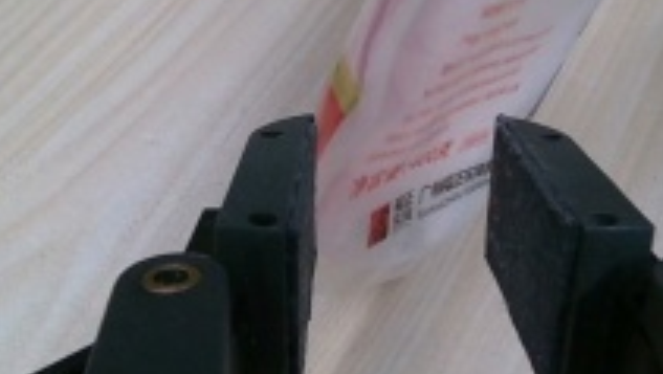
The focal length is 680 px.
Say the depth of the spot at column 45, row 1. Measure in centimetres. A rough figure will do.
25 cm

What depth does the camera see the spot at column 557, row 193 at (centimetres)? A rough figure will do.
9 cm

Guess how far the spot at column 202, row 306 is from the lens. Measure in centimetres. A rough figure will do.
7 cm

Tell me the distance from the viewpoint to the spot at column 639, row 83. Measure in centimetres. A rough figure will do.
25 cm

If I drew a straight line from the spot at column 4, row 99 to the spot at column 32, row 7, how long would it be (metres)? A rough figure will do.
0.04 m

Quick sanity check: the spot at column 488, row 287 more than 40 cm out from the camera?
no

